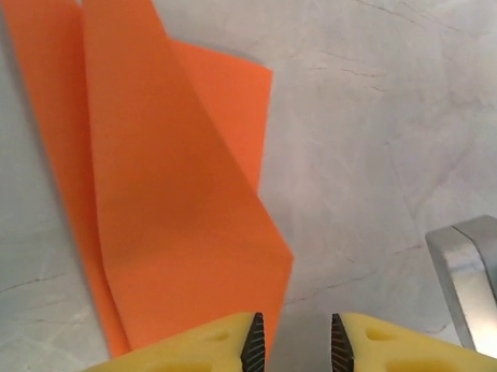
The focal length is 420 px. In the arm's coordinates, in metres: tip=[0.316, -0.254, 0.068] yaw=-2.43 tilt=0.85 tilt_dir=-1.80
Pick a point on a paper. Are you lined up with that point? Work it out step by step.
Paper: at (172, 217)
Where the gripper would land if it went straight down: (194, 293)
Gap right in the image ≈ -0.008 m
Gap up in the image ≈ 0.024 m
Image right, in the arm's axes = (cos(yaw), sin(yaw)) = (cos(-2.43), sin(-2.43)) = (-0.757, -0.653)
Image up, in the arm's axes = (-sin(yaw), cos(yaw)) = (0.653, -0.757)
Move = gap right · image right + gap up · image up = -0.008 · (-0.757, -0.653) + 0.024 · (0.653, -0.757) = (0.022, -0.013) m
New position = tip + move = (0.316, -0.254) + (0.022, -0.013) = (0.338, -0.267) m
Length of the move = √(0.022² + (-0.013)²) = 0.026 m
Lined up (within 0.02 m)? 0.026 ≥ 0.02, so no
